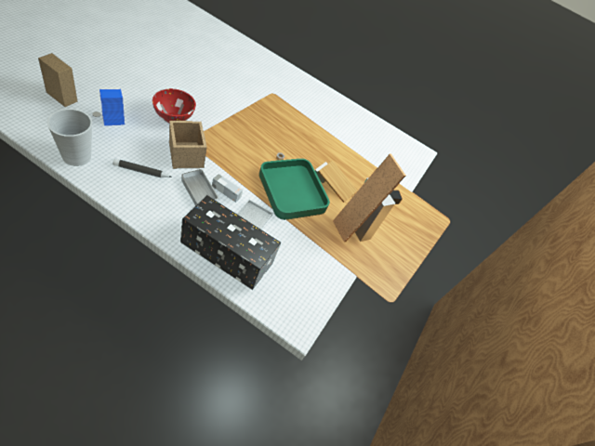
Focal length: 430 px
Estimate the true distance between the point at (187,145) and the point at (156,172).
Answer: 9.2 cm
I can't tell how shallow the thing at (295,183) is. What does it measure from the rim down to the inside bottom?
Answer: 2.3 cm
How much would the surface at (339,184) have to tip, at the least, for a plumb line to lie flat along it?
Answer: 73°
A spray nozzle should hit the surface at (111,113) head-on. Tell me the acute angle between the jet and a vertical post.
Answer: 90°
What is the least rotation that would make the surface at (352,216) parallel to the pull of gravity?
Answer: 14°
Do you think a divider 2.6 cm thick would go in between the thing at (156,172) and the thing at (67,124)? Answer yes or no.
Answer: yes
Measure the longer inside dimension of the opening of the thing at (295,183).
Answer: 15.1 cm
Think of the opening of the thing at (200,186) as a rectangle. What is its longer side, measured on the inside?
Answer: 9.0 cm
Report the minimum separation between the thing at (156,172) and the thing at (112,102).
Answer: 11.8 cm
